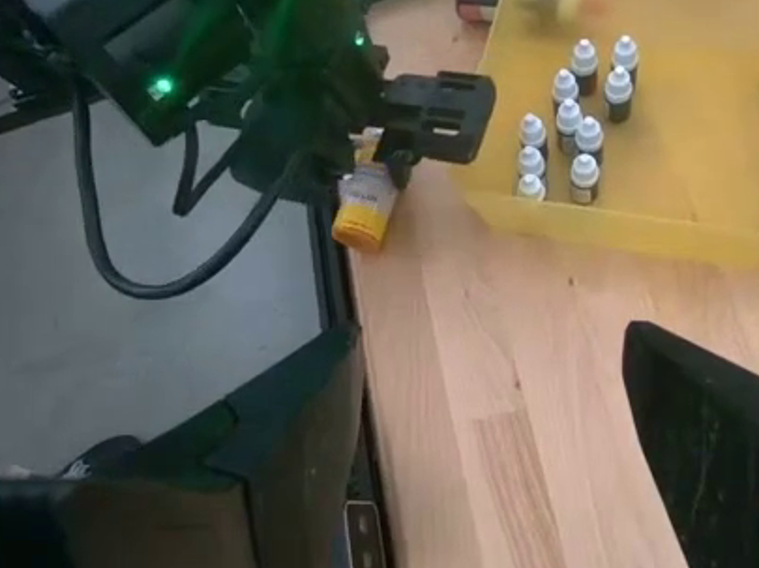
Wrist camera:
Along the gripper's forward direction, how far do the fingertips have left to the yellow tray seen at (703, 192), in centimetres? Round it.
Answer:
30 centimetres
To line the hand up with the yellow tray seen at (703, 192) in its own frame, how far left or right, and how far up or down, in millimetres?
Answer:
right: 158 millimetres / down: 54 millimetres
